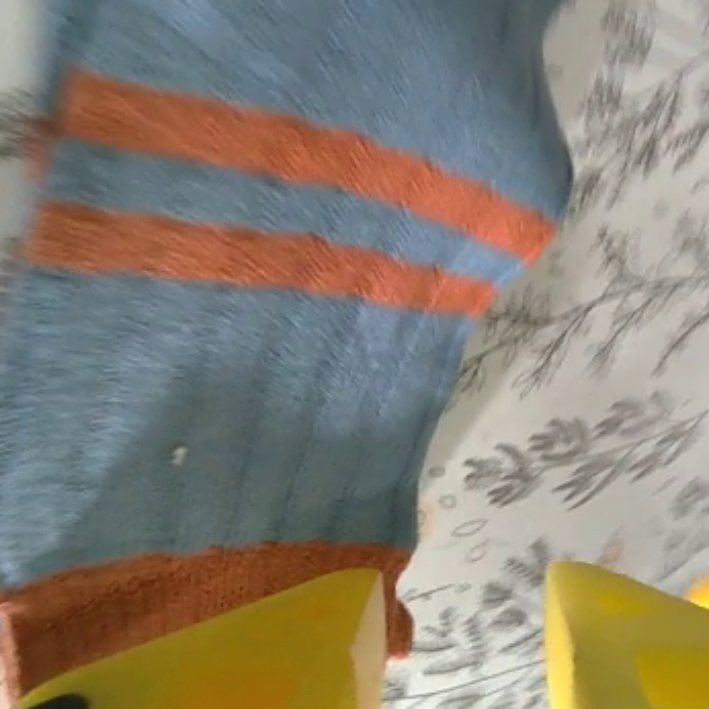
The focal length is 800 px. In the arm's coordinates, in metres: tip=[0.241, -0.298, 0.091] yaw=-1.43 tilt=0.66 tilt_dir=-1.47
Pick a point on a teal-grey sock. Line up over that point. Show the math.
Teal-grey sock: pixel (259, 353)
Going straight down, the gripper lands at: (228, 370)
Offset right in the picture: about 0.006 m
Offset up in the picture: about 0.001 m
Picture right, in the arm's axes = (cos(yaw), sin(yaw)) = (cos(-1.43), sin(-1.43)) = (0.140, -0.990)
Picture up, in the arm's axes = (-sin(yaw), cos(yaw)) = (0.990, 0.140)
Move = offset right * picture right + offset up * picture up = 0.006 * (0.140, -0.990) + 0.001 * (0.990, 0.140) = (0.002, -0.006) m
Goal = tip + move = (0.241, -0.298) + (0.002, -0.006) = (0.243, -0.304) m
Distance to move = sqrt(0.002^2 + (-0.006)^2) = 0.006 m
Lined up before moving (within 0.02 m)? 0.006 < 0.02, so yes
